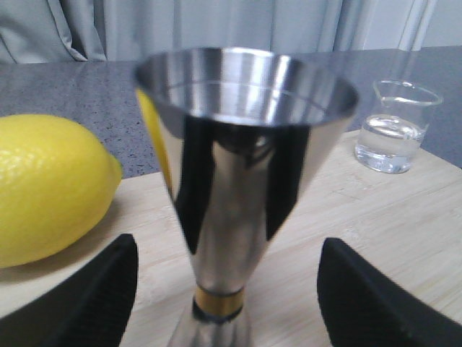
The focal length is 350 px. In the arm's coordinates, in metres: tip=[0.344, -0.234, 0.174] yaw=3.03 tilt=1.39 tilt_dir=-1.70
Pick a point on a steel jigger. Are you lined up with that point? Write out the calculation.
Steel jigger: pixel (244, 122)
Spot straight below the gripper: (230, 260)
Gap right in the picture ~ -0.005 m (measured parallel to the ground, though from here the point appears right of the landing spot)
Gap up in the picture ~ -0.034 m (measured parallel to the ground, though from here the point appears above the landing spot)
Picture right, in the arm's axes = (cos(yaw), sin(yaw)) = (cos(3.03), sin(3.03)) = (-0.994, 0.111)
Picture up, in the arm's axes = (-sin(yaw), cos(yaw)) = (-0.111, -0.994)
Move = gap right * picture right + gap up * picture up = -0.005 * (-0.994, 0.111) + (-0.034) * (-0.111, -0.994) = (0.009, 0.033) m
New position = tip + move = (0.344, -0.234) + (0.009, 0.033) = (0.353, -0.201) m
Length of the move = sqrt(0.009**2 + 0.033**2) = 0.034 m
Lined up (within 0.02 m)? 0.034 >= 0.02, so no
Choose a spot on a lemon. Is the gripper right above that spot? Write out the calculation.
Lemon: pixel (60, 176)
Spot straight below the gripper: (230, 260)
Gap right in the picture ~ -0.070 m
Gap up in the picture ~ 0.042 m
Picture right, in the arm's axes = (cos(yaw), sin(yaw)) = (cos(3.03), sin(3.03)) = (-0.994, 0.111)
Picture up, in the arm's axes = (-sin(yaw), cos(yaw)) = (-0.111, -0.994)
Move = gap right * picture right + gap up * picture up = -0.070 * (-0.994, 0.111) + 0.042 * (-0.111, -0.994) = (0.065, -0.050) m
New position = tip + move = (0.344, -0.234) + (0.065, -0.050) = (0.409, -0.284) m
Length of the move = sqrt(0.065**2 + (-0.050)**2) = 0.082 m
Lined up (within 0.02 m)? 0.082 >= 0.02, so no
